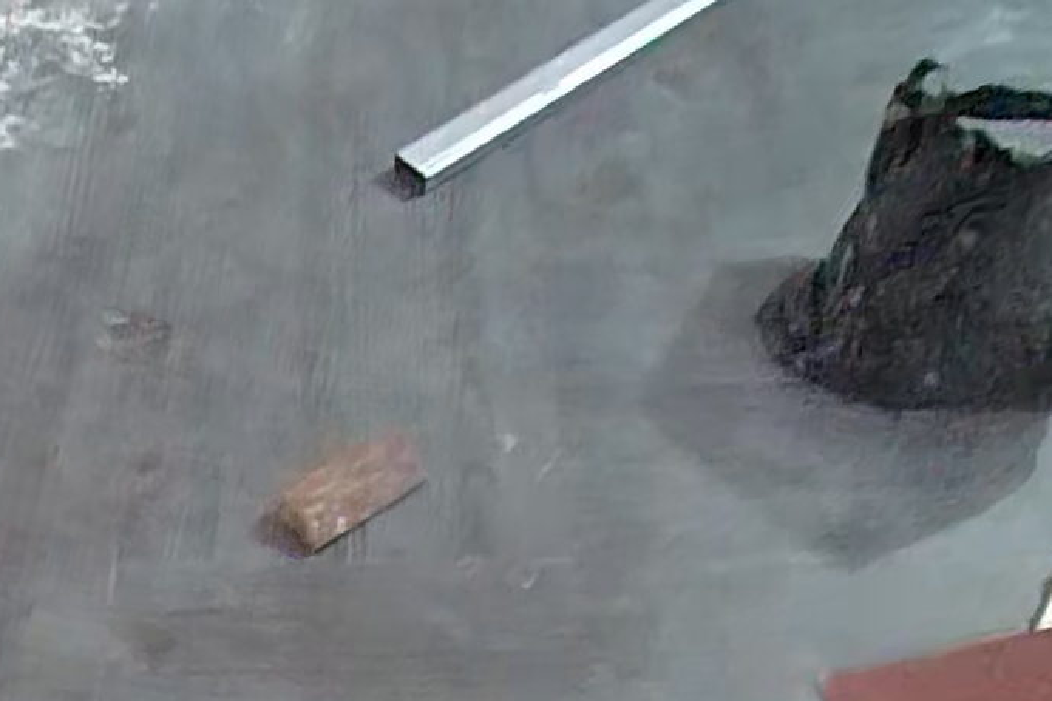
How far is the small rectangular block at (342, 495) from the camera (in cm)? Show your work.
Edges: (263, 541), (414, 446)
Physical size: about 12.3 cm
Apparent size = sqrt((414 - 263)^2 + (541 - 446)^2) = 178 px
Focal length: about 1050 px
Depth = focal length * physical size / apparent size = 1050 * 12.3 / 178 = 72.6 cm
